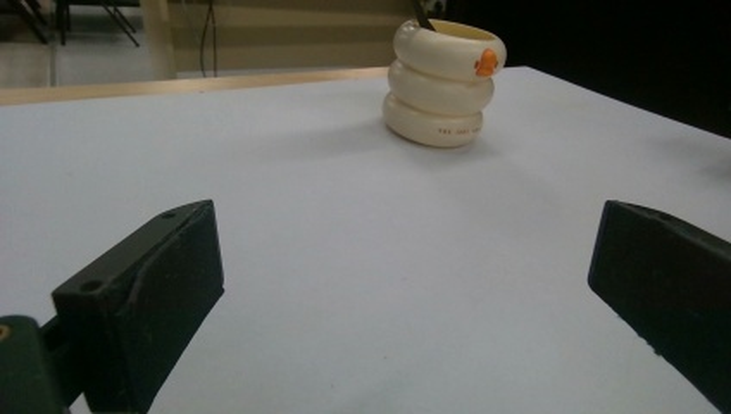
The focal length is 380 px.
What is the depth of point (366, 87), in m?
0.487
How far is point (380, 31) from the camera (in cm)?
180.4
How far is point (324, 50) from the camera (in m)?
1.715
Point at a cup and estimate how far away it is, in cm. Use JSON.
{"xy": [447, 62], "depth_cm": 31.1}
